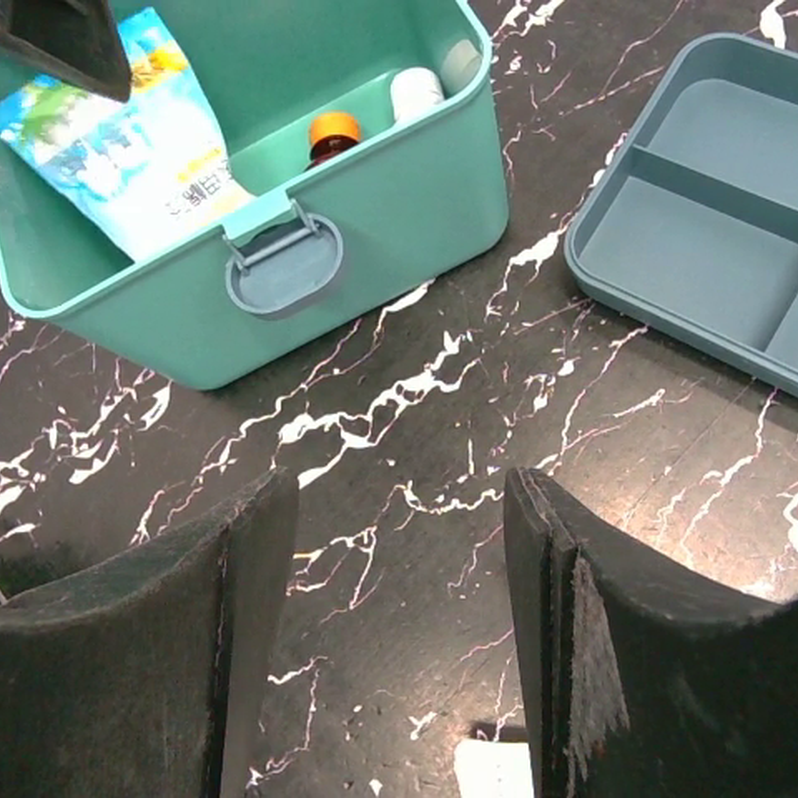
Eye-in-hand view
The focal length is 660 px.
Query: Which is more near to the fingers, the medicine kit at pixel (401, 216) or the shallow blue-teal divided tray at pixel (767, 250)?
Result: It's the medicine kit.
